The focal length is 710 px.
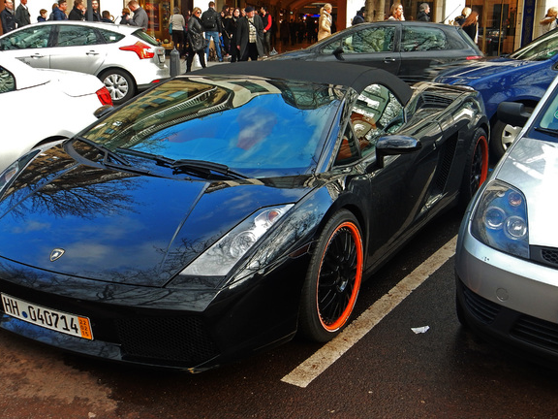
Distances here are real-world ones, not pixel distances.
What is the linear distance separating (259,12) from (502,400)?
2046 cm

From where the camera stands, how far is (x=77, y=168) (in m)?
3.73

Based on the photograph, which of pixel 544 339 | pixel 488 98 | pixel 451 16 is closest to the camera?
pixel 544 339

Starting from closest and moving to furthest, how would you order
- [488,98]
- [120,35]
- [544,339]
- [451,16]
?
[544,339] → [488,98] → [120,35] → [451,16]

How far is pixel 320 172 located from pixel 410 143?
1.84ft

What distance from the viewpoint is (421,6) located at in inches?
721

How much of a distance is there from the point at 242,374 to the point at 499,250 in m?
1.27

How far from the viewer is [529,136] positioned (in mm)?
3775

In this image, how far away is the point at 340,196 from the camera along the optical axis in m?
3.48

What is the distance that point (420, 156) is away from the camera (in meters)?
4.42

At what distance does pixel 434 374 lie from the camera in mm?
3257

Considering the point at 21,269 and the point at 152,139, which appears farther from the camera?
the point at 152,139

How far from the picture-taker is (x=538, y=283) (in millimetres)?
2867

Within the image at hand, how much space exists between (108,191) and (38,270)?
58 cm

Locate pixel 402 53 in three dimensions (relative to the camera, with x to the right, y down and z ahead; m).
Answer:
(1.91, -2.41, 10.95)

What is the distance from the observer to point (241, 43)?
17.9 metres

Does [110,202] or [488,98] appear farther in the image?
[488,98]

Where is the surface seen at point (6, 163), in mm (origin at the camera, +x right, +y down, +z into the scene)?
(-1995, -337, 5173)

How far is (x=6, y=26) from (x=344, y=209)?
15821 millimetres

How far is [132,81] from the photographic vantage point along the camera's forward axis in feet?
41.5

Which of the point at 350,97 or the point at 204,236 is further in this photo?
the point at 350,97

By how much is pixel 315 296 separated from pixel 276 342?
29 centimetres

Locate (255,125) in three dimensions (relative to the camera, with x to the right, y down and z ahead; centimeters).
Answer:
(-13, -46, 388)
